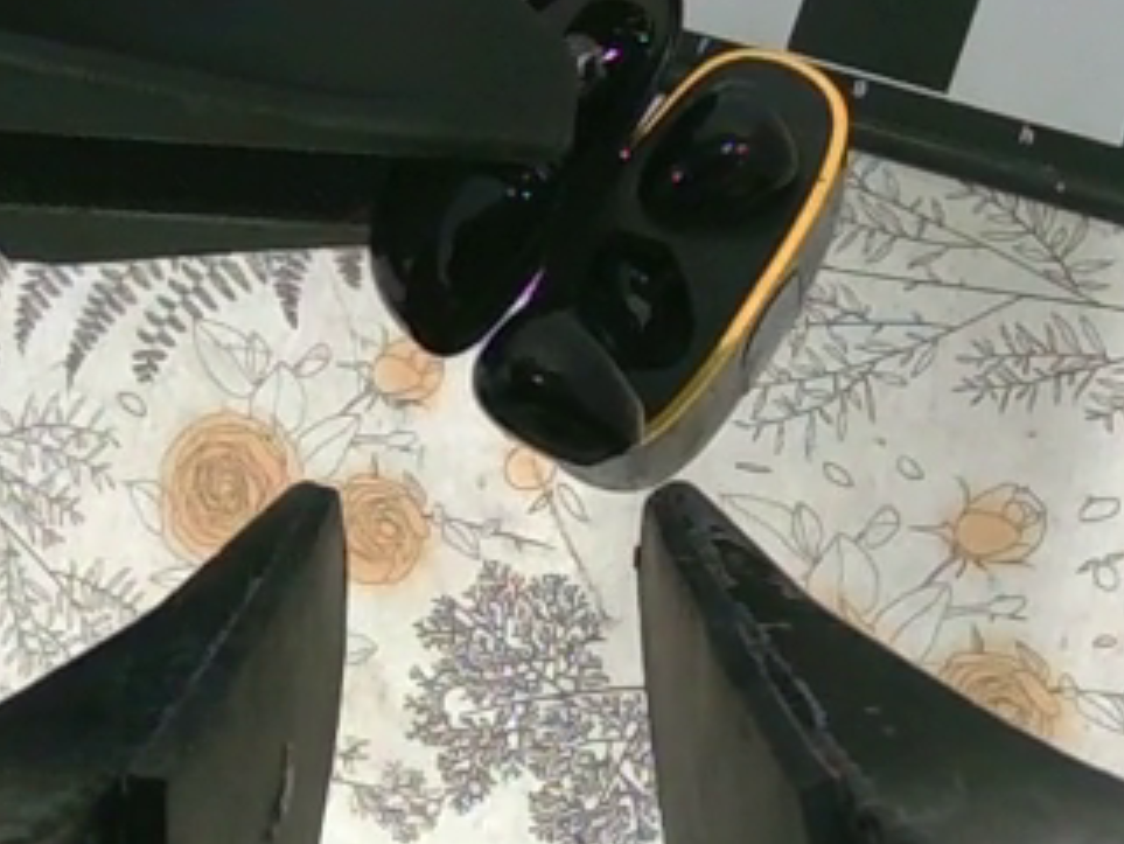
The physical width of the earbud at pixel (x=726, y=159) comes out to 18 mm.
The distance between the lens and the earbud at pixel (x=726, y=159) is 170 mm.
